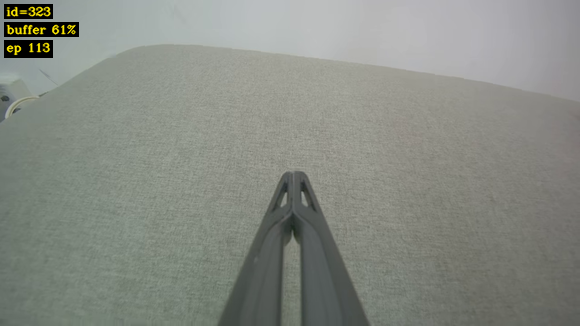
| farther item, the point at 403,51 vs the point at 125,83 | The point at 403,51. |
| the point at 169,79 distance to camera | 10.2 inches. |
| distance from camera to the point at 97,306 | 4.6 inches. |
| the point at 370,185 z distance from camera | 6.8 inches. |
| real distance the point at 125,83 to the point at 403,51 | 21.9 inches. |
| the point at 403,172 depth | 7.2 inches. |
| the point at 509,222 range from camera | 6.4 inches. |
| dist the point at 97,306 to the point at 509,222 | 11.1 inches. |
